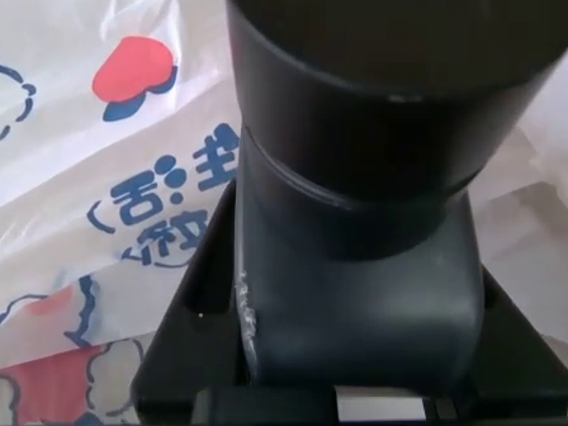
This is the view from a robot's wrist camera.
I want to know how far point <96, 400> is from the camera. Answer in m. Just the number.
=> 0.155
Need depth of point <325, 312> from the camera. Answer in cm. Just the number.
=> 6.9
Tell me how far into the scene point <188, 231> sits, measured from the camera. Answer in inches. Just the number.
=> 6.7
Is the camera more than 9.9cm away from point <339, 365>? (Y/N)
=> N
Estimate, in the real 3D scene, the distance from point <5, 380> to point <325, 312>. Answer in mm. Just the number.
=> 144
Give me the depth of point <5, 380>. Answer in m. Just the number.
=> 0.151
